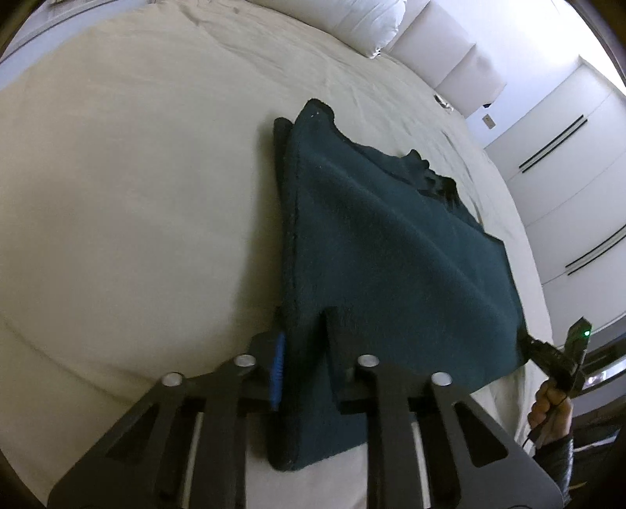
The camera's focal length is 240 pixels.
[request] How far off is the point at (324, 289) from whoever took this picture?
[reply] 127 millimeters
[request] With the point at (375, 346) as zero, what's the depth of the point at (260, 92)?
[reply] 71 millimeters
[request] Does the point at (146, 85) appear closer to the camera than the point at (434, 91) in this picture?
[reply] yes
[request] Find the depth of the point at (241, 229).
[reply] 132 millimeters
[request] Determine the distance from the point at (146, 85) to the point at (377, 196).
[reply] 231 millimeters
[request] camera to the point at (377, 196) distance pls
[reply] 194 millimeters
